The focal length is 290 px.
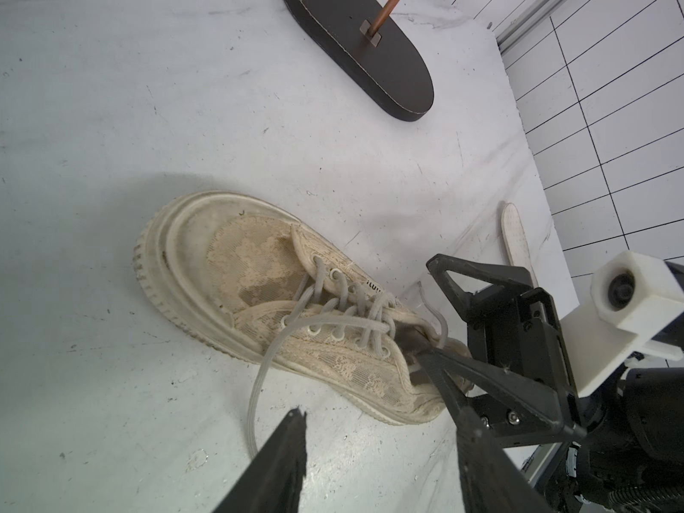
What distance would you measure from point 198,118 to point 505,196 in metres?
0.465

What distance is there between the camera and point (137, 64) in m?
0.217

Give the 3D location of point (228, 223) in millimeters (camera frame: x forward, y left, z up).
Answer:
(177, 65, 18)

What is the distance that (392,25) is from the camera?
1.215 feet

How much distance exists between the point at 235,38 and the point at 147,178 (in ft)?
0.488

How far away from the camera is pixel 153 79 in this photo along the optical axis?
0.221m

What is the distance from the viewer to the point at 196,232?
6.57 inches

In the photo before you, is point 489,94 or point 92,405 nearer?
point 92,405

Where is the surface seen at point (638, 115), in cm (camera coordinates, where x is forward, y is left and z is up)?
(48.1, -55.4, 24.8)

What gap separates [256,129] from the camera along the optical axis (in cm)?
25.3

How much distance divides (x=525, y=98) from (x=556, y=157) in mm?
156

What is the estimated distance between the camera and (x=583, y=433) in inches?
5.89

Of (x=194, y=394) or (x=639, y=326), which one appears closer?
(x=639, y=326)

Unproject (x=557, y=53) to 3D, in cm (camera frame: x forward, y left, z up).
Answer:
(57.9, -46.8, 41.4)

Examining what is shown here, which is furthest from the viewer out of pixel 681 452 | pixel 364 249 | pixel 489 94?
pixel 489 94

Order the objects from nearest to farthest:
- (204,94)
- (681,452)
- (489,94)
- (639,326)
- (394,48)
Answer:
(639,326) < (681,452) < (204,94) < (394,48) < (489,94)

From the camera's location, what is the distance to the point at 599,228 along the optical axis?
548 millimetres

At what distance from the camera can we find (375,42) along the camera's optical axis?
34.0 cm

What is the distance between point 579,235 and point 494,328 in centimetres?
54.0

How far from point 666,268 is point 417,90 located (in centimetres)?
32.0

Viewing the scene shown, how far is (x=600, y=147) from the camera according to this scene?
0.533 meters

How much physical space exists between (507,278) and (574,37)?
671 mm

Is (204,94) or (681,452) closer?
(681,452)
